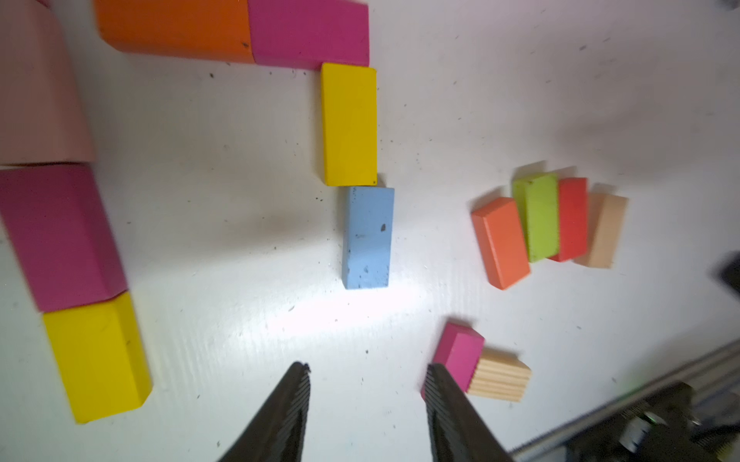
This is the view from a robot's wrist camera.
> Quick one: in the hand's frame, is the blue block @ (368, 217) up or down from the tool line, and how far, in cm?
Move 2.6 cm up.
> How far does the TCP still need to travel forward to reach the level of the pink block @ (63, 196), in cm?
4.4 cm ahead.
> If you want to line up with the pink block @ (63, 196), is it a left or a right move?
From what I can see, left.
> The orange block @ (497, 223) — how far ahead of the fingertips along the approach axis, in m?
It's 0.099 m.
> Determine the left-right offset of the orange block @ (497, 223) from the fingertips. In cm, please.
8.9 cm right.
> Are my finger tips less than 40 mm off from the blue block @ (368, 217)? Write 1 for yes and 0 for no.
0
